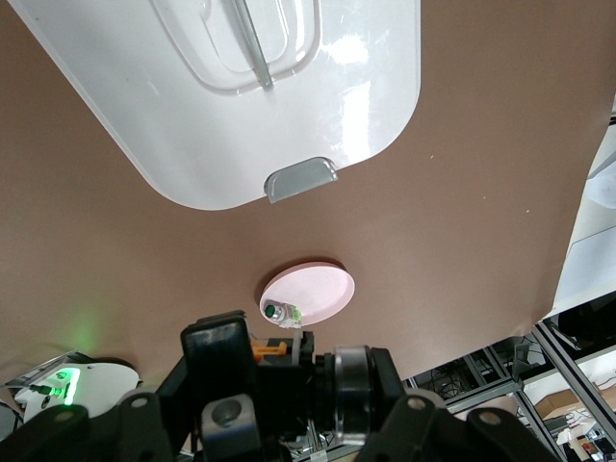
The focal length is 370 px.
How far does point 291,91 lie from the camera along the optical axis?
0.271m

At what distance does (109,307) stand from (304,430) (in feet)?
1.925

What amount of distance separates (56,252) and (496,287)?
0.893 m

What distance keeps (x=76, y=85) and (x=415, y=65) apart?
0.768ft

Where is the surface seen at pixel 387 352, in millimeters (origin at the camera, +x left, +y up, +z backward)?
(-31, -47, -150)

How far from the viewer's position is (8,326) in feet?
1.915

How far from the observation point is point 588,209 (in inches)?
30.19

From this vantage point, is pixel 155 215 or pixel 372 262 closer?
pixel 155 215

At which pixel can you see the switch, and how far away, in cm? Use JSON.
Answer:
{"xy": [283, 313], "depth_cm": 70.8}

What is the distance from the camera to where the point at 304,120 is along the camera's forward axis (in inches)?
11.39

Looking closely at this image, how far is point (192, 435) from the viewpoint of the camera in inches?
5.13

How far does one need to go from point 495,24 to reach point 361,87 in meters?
0.270

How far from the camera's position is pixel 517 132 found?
1.842 ft

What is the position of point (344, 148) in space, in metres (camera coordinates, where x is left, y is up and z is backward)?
(-0.028, 0.073, -0.316)

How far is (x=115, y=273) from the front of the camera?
561 mm

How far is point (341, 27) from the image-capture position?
0.816 feet

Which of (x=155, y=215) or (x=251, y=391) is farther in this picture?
(x=155, y=215)

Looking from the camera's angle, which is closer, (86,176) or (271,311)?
(86,176)
